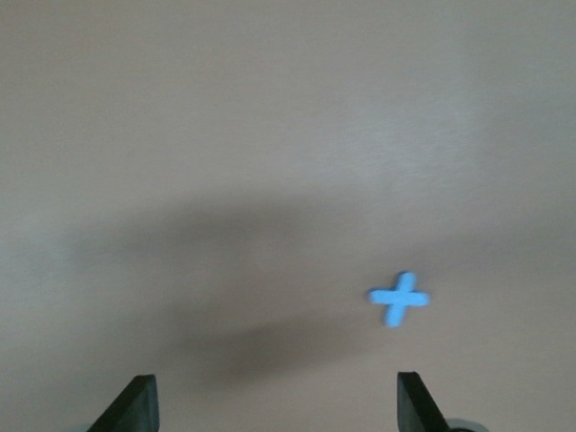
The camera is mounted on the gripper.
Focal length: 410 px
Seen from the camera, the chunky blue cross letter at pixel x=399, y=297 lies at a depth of 26.8 centimetres.
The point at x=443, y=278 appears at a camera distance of 27.1 centimetres.
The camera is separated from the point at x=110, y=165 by 27.2 centimetres.
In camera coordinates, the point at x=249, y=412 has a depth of 28.0 centimetres.
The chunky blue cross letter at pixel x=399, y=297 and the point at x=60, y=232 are 23.1 centimetres apart.
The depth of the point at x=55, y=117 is 27.2 centimetres.
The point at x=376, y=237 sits 27.0 centimetres from the camera.
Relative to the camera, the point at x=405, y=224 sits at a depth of 26.9 centimetres.
